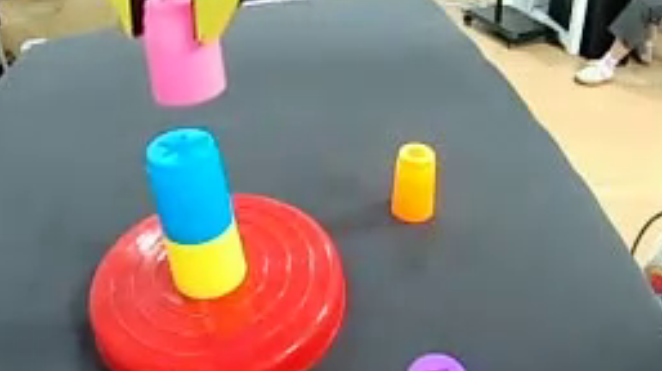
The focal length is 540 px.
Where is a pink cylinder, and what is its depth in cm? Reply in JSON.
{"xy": [184, 68], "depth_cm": 26.3}
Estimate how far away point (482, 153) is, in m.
0.466
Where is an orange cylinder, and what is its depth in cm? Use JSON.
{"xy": [413, 163], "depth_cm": 38.0}
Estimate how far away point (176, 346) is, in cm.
31.5
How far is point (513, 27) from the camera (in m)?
2.315
